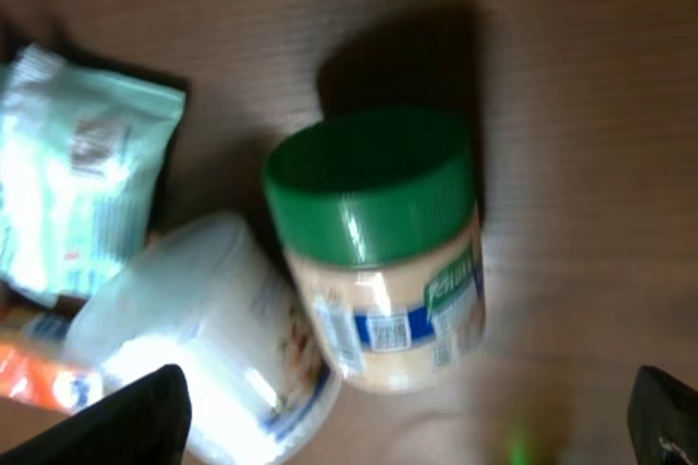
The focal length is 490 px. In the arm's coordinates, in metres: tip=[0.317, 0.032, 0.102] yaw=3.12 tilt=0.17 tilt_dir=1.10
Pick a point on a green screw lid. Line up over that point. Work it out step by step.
Green screw lid: pixel (370, 188)
Where the gripper would land: (418, 250)
Error right in the picture ≈ -0.013 m
Error up in the picture ≈ 0.019 m
Picture right, in the arm's axes = (cos(yaw), sin(yaw)) = (cos(3.12), sin(3.12)) = (-1.000, 0.022)
Picture up, in the arm's axes = (-sin(yaw), cos(yaw)) = (-0.022, -1.000)
Move = error right × picture right + error up × picture up = -0.013 × (-1.000, 0.022) + 0.019 × (-0.022, -1.000) = (0.013, -0.019) m
New position = tip + move = (0.317, 0.032) + (0.013, -0.019) = (0.330, 0.013) m
Length of the move = √(0.013² + (-0.019)²) = 0.023 m
Already lined up (within 0.02 m)? 0.023 ≥ 0.02, so no
